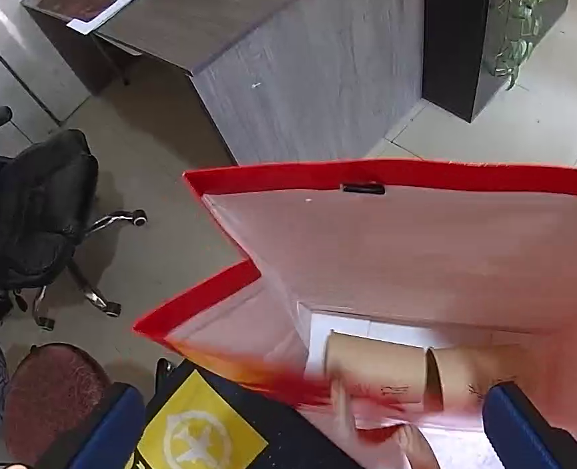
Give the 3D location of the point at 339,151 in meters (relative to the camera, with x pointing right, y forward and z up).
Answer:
(0.160, 1.280, 0.265)

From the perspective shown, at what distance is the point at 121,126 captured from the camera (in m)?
1.850

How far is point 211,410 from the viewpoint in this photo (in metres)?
0.412

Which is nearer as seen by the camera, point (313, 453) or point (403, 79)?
point (313, 453)

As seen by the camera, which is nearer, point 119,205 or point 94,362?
point 94,362

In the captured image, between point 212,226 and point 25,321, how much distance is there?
3.135 ft

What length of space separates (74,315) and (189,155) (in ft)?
2.581

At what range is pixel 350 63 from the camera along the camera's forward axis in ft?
3.392

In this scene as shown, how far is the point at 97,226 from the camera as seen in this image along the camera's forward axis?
1443 millimetres

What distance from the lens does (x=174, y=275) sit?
4.588ft

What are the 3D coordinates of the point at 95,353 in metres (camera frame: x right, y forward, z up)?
(-0.712, 1.341, -0.420)

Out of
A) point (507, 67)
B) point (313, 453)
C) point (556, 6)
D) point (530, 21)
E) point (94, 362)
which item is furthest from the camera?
point (556, 6)

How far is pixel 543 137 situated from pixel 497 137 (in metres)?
0.194

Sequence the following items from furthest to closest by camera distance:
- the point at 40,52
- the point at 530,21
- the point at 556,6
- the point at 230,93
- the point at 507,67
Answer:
the point at 40,52 > the point at 556,6 > the point at 507,67 > the point at 530,21 > the point at 230,93

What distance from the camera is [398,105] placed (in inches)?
54.33

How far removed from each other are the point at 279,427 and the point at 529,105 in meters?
1.564

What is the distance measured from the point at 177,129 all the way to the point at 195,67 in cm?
108.8

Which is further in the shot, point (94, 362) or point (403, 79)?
point (403, 79)

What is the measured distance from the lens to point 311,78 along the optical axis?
3.164 ft

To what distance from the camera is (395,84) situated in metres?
1.281

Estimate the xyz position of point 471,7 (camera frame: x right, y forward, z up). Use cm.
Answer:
(51.9, 98.9, 67.8)

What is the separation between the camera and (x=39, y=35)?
161.6 cm

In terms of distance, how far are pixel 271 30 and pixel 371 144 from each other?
724mm
